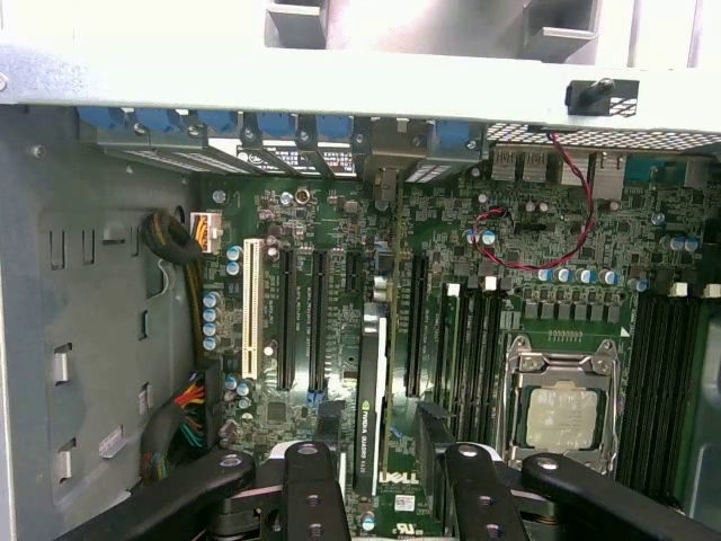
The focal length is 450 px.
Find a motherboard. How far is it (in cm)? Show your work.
Location: (354, 269)
Opposite edges: (214, 360), (692, 341)
Size in pixels = √((692 - 214)² + (360 - 341)²) = 478 px
Real size ≈ 30.4 cm
Depth = focal length · real size / size in pixels = 450 · 30.4 / 478 = 28.6 cm
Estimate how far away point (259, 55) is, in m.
0.12
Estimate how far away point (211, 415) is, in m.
0.27
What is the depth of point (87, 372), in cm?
18.0
